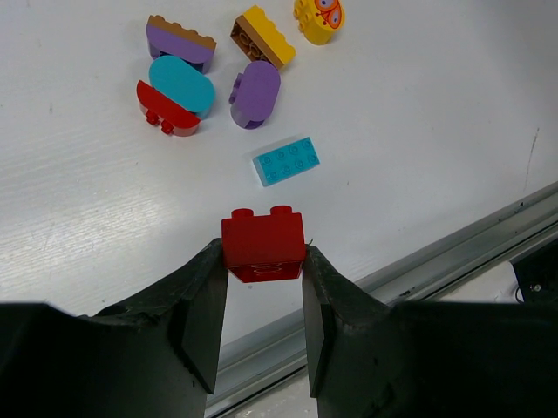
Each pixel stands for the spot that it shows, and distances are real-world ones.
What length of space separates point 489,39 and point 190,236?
48.8cm

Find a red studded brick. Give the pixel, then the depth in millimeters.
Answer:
(263, 246), 132 millimeters

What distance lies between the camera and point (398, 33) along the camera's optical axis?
1.410ft

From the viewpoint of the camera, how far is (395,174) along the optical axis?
418 millimetres

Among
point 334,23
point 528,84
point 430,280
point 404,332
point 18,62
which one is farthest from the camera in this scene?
point 528,84

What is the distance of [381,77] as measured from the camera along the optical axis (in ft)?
1.373

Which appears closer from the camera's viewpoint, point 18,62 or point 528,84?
point 18,62

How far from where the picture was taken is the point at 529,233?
50.1cm

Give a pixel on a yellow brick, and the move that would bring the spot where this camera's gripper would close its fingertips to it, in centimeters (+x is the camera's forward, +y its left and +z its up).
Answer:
[262, 36], offset (19.1, 1.0, 19.3)

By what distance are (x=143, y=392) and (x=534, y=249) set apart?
56.5 cm

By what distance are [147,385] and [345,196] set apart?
13.88 inches

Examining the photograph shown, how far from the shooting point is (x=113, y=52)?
326mm

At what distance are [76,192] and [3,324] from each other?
1.053 feet

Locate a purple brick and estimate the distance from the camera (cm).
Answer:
[180,41], 31.6 cm

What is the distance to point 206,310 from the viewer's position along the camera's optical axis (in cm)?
10.1

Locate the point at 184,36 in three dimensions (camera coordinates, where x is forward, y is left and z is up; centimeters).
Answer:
(31.7, 8.8, 16.5)

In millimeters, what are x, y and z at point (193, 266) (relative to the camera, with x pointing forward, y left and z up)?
(111, 28, -18)

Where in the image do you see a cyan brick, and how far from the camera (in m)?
[286, 161], 0.355 m

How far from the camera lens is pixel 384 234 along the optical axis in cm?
41.0

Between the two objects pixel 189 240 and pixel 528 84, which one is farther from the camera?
pixel 528 84

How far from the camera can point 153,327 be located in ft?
0.199
